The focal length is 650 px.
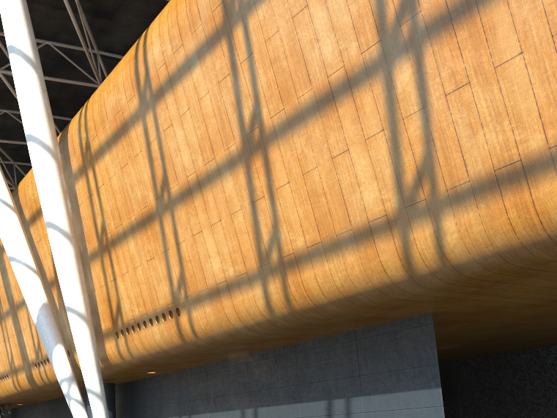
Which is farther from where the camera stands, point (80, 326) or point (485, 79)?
point (80, 326)

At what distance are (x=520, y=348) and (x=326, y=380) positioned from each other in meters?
8.21

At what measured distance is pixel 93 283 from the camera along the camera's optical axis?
1361cm

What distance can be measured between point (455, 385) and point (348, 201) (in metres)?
15.6

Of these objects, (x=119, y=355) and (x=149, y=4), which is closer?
(x=119, y=355)

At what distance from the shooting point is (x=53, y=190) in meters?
13.2

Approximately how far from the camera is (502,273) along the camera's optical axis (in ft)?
21.5

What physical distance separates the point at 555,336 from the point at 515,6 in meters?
10.0

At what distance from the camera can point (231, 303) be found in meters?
9.69

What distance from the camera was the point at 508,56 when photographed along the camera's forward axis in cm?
583

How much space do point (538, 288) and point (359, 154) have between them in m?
2.72

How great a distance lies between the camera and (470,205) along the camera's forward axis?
6254 mm

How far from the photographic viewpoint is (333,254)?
7.84m

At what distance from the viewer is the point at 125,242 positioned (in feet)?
39.9

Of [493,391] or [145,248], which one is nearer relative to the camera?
[145,248]

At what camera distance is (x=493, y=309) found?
9015 millimetres

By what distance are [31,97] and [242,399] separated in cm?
712

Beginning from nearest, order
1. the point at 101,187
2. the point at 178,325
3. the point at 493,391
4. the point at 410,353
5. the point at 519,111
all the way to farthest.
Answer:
the point at 519,111, the point at 410,353, the point at 178,325, the point at 101,187, the point at 493,391

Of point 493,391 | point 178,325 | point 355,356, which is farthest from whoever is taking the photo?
point 493,391

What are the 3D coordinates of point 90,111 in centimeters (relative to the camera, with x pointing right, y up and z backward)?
(-350, 179, -1267)

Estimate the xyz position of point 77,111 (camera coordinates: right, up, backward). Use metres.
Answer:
(-10.11, 4.83, -34.25)

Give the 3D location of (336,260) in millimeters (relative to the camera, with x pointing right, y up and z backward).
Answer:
(697, -623, -7815)

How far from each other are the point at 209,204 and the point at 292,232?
191cm
